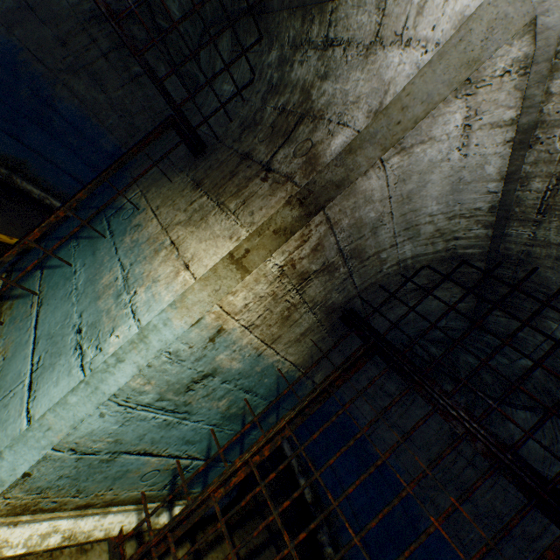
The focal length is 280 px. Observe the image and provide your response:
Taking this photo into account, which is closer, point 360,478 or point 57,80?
point 360,478

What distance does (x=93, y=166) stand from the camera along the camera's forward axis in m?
4.74

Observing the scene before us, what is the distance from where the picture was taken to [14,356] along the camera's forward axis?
163 cm

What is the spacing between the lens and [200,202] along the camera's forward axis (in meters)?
1.67

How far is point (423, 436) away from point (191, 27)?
19.7 ft

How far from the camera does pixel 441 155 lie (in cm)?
122

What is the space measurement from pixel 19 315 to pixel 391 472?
188 inches

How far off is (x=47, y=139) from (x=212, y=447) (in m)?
4.81

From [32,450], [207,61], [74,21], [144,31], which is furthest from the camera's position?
[144,31]

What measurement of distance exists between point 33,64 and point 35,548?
15.4 ft

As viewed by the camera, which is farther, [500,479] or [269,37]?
[500,479]

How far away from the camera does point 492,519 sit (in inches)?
104

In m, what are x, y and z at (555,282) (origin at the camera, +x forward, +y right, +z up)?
(1.58, 1.55, -0.01)

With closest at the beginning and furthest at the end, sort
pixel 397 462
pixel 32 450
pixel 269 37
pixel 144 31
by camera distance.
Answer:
pixel 32 450
pixel 269 37
pixel 144 31
pixel 397 462

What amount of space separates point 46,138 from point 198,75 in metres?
2.38

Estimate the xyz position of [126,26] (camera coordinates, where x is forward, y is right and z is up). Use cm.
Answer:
(356, -195, 322)

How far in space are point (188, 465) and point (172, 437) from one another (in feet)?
1.56

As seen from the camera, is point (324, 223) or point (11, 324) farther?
point (11, 324)

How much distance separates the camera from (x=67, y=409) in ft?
4.12

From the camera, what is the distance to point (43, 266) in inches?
85.7

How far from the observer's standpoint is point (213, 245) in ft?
4.54

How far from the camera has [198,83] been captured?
164 inches

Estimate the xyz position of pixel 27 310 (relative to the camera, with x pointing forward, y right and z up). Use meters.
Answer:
(1.88, -1.70, -0.20)
